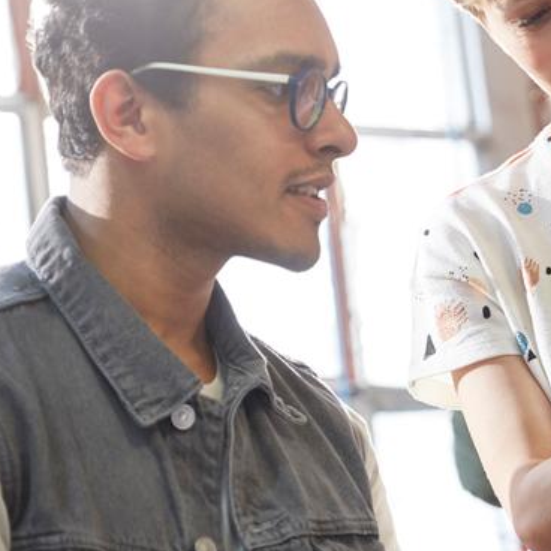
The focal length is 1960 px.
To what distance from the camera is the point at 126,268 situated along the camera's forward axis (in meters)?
1.55

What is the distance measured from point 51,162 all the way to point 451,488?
0.99 m

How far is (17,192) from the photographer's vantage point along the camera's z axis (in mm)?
3018

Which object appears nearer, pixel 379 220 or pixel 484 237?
pixel 484 237

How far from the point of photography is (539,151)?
1.62 meters

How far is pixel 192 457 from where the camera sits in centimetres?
146

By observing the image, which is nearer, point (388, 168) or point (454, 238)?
point (454, 238)

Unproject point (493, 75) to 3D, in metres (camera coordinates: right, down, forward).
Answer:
(0.43, -0.40, 3.86)

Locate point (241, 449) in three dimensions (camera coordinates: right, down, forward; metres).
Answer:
(-0.03, 0.13, 1.50)

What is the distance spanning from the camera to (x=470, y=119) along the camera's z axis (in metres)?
3.84

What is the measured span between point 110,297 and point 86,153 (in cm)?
18

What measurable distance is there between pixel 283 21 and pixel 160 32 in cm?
10

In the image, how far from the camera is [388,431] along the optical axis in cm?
353

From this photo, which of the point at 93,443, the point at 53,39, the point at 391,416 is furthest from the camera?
the point at 391,416

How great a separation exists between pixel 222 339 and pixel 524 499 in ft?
1.00

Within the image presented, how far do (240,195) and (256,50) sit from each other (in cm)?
12

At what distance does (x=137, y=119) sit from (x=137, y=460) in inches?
12.8

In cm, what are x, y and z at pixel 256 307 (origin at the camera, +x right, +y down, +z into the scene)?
(-3, 5, 333)

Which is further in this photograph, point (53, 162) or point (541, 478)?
point (53, 162)

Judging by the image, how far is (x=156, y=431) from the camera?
145 cm

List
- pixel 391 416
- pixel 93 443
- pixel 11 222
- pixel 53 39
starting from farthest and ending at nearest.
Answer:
pixel 391 416 → pixel 11 222 → pixel 53 39 → pixel 93 443

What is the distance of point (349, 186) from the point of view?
356cm

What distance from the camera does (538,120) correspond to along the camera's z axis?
3851mm
